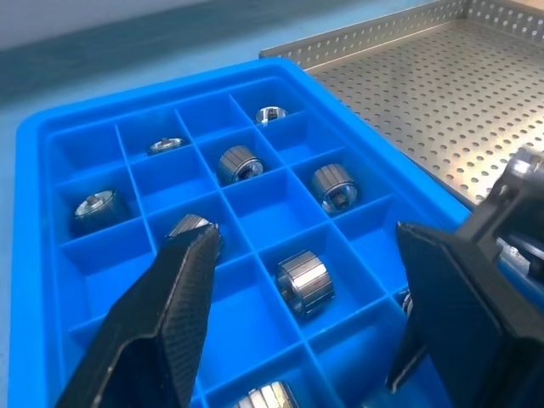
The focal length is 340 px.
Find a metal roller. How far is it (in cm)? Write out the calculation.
Location: (303, 280)
Opposite edges: (290, 257), (318, 310)
Span in the image = √((318 − 290)² + (310 − 257)²) = 60 px
True span ≈ 3.4 cm
Distance from the camera = focal length × true span / span in the image = 340 × 3.4 / 60 = 19.3 cm
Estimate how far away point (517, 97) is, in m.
0.383
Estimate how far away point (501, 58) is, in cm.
44.7
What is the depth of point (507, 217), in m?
0.143
